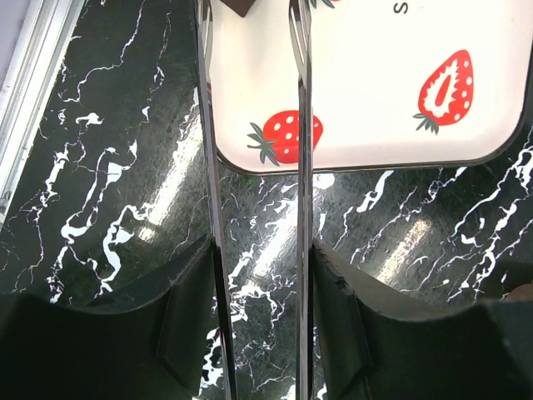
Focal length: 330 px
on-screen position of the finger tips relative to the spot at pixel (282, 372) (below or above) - Above.
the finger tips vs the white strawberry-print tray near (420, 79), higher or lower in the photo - Lower.
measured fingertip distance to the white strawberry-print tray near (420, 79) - 21.3 cm.
